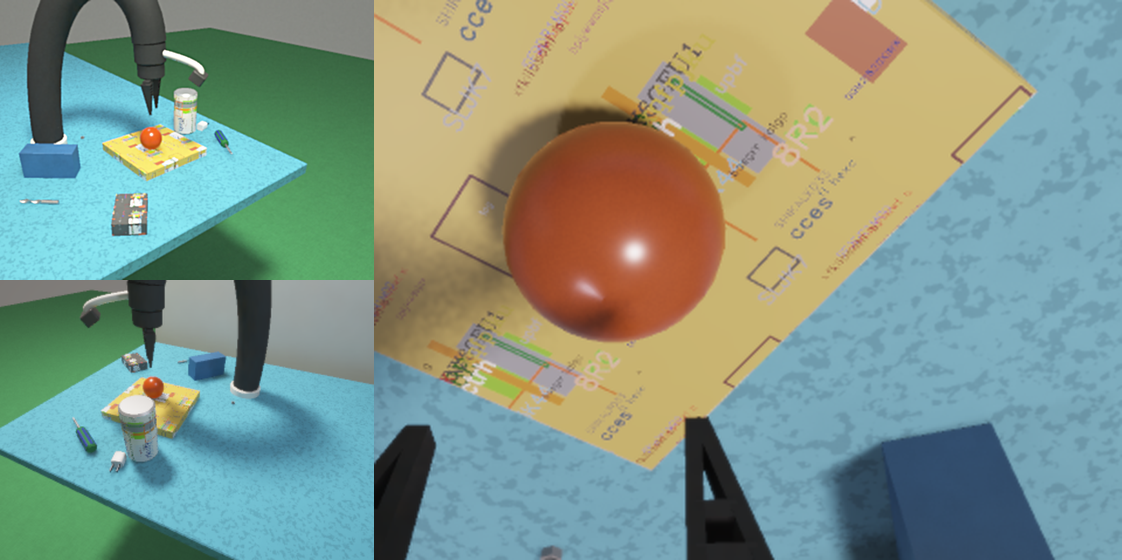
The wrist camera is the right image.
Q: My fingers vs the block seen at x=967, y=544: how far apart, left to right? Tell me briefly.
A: About 0.124 metres right, I think.
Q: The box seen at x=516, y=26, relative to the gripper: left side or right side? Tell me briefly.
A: Hmm, left.
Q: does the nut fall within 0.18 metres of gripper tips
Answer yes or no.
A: No
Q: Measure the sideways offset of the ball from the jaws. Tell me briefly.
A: Something like 0.007 metres right.
